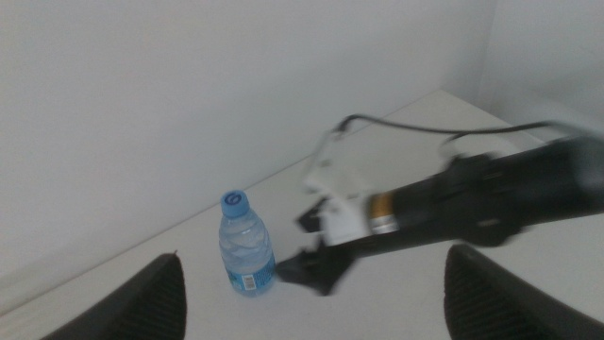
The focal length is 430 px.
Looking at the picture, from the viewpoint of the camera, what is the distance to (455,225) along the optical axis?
339 millimetres

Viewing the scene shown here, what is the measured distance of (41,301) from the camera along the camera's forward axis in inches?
23.95

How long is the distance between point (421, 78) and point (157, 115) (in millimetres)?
545

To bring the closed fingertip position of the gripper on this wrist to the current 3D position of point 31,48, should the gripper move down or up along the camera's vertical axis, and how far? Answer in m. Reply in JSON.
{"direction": "up", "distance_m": 0.155}

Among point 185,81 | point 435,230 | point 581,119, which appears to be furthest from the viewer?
point 581,119

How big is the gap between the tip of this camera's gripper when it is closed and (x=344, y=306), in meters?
0.476

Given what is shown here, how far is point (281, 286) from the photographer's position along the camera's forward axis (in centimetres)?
59.2

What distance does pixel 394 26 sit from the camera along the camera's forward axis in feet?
2.448

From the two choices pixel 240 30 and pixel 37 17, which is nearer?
pixel 37 17

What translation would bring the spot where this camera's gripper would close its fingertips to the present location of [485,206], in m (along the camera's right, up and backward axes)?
(0.133, 0.004, -0.200)

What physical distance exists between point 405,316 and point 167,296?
49.8 centimetres

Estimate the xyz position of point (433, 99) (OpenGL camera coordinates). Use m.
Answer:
(0.276, 0.148, -0.897)

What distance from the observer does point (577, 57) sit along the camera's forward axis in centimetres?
78.0

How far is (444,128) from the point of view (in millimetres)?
823

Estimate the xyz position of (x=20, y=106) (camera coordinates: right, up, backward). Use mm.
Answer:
(-303, 69, -462)

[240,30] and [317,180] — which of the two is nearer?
[317,180]

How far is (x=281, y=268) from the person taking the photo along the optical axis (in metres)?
0.461

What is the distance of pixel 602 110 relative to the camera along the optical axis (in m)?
0.783

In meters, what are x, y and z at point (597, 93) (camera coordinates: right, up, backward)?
(0.537, 0.140, -0.777)

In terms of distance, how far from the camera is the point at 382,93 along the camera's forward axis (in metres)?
0.829

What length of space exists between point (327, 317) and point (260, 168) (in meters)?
0.288

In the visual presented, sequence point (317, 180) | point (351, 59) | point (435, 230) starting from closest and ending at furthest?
point (435, 230), point (317, 180), point (351, 59)

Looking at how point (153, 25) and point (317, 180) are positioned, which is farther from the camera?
point (153, 25)

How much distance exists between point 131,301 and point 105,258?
0.626m

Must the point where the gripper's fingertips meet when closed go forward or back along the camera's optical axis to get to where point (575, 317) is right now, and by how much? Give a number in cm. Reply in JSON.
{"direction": "back", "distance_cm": 4.1}

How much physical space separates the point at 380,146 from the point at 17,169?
57.4 centimetres

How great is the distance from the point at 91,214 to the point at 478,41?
81.3 cm
